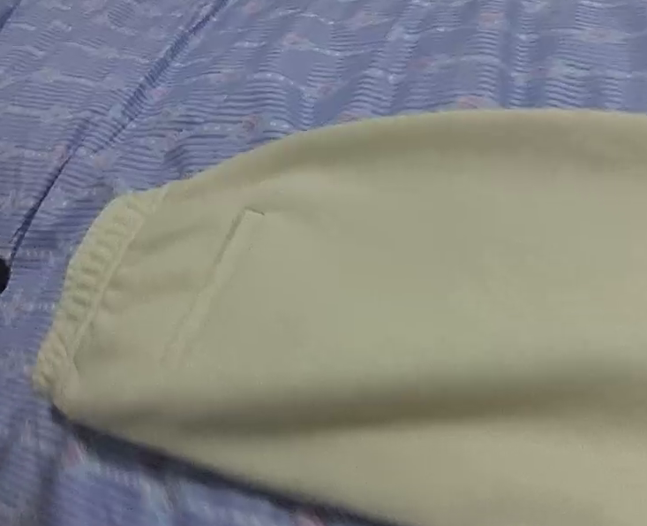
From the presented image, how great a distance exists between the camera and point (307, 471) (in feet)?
0.708

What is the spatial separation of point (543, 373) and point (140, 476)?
21.5 cm

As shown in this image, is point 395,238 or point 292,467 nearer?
point 292,467

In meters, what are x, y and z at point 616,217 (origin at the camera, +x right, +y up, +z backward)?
(0.137, 0.028, -0.235)

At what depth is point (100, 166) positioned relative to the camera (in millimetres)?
469

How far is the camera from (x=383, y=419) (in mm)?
214

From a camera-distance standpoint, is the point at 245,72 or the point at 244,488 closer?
the point at 244,488

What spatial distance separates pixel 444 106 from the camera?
1.115ft

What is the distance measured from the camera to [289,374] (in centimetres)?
23.6

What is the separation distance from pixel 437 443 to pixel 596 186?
151mm

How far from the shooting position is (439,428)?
0.672ft

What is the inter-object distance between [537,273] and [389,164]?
0.336 ft

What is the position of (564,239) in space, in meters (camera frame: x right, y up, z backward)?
(0.110, 0.015, -0.238)

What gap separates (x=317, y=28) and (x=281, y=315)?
1.074 ft

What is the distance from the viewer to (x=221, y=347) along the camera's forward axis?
0.259m

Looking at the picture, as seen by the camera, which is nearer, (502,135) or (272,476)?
(272,476)

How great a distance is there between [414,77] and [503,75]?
0.062 metres

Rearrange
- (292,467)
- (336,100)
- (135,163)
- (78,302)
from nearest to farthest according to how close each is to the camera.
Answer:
(292,467)
(78,302)
(336,100)
(135,163)

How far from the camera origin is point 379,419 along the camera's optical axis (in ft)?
0.704

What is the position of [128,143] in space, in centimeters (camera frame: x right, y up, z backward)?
(-17.9, 11.7, -47.5)

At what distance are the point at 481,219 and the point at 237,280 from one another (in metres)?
0.126

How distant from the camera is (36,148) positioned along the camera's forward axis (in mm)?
507

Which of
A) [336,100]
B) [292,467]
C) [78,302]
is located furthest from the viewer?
[336,100]
